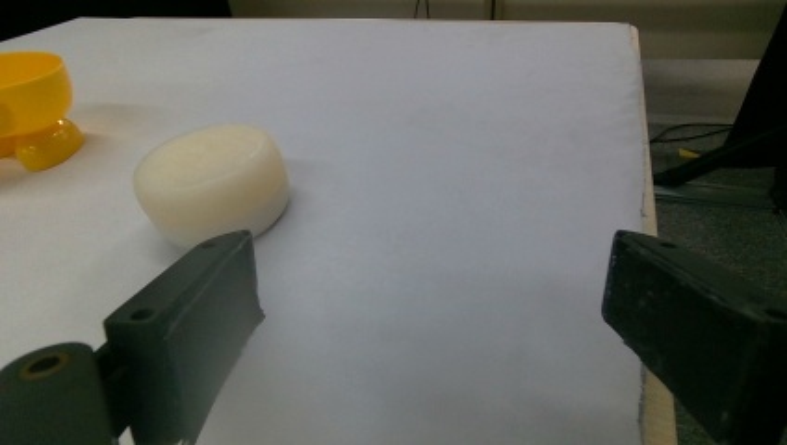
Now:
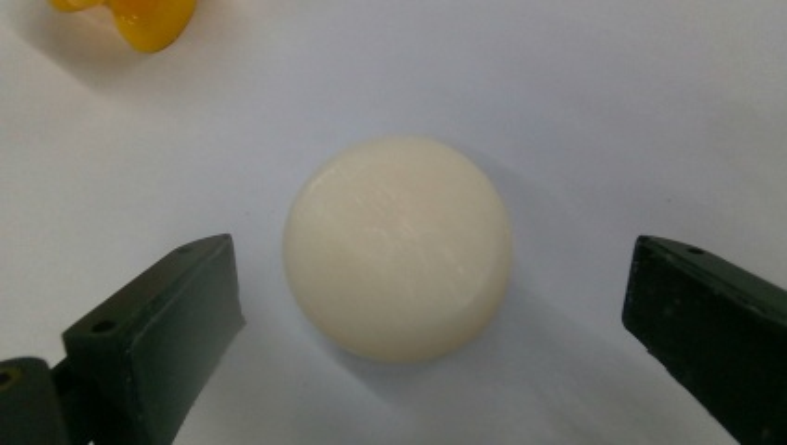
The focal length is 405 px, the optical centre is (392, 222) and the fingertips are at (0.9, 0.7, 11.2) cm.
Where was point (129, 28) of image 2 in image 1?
[27, 157]
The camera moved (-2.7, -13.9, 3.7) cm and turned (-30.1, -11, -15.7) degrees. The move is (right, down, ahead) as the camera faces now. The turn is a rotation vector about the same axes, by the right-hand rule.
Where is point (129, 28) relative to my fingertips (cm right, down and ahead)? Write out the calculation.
Match in image 1: (27, 157)
Lens distortion: small
With the camera's turn undone = (27, 157) rotated by (30.1, 11, 15.7) degrees = (125, -188)
Parallax in y = -188 - 28 = -216 px
Pixels from centre = -188 - 222 = -410 px
Depth = (focal length × move down - pixels from centre × move ahead) / parallax = (405 × (-13.9) - (-410) × 3.7) / (-216) = (-5629.5 - (-1517)) / (-216) = -4112.5 / (-216) = 19.0 cm
Right of the camera ≈ -12.5 cm
Down from the camera ≈ -9.2 cm
Offset = (right, down, depth) - fingertips = (-12.5, -9.2, 19.0) - (0.9, 0.7, 11.2) = (-13.4, -9.9, 7.8) cm
Between the fingers? no
